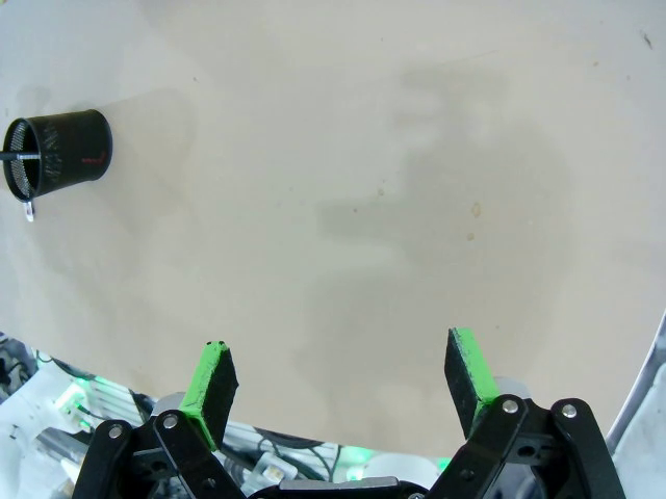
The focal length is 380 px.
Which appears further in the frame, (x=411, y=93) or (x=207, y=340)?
(x=207, y=340)

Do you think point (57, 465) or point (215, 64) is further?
point (57, 465)

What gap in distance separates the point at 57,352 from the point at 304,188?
0.51 m

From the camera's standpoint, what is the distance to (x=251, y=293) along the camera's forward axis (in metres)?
0.36

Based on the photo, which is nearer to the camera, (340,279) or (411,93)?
(411,93)

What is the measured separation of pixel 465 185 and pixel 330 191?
11.0 cm

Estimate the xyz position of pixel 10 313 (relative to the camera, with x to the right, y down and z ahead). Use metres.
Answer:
(-0.582, 0.102, 0.493)

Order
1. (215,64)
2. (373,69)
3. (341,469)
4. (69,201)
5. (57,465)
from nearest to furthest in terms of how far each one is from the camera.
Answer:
(373,69) → (215,64) → (69,201) → (341,469) → (57,465)

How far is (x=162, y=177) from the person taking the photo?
0.33m

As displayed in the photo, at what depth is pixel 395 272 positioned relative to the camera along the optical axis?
1.048 ft

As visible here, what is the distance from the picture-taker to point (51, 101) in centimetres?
33.5

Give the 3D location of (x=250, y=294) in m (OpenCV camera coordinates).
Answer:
(-0.081, 0.037, 0.358)

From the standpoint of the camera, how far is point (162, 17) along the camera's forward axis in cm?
27.8

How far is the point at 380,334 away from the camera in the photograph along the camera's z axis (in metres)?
0.34

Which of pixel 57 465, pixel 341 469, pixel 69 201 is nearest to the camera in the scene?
pixel 69 201

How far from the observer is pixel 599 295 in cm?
28.5

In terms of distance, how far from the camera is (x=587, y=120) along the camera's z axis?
24.0 centimetres

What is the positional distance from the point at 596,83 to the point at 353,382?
35.8cm

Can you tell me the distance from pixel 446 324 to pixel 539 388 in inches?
5.15

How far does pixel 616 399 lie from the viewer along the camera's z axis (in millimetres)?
317

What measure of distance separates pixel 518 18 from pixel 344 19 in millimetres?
138

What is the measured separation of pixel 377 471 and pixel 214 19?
0.65 meters

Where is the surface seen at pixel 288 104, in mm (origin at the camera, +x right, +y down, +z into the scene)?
(-37, -124, 288)
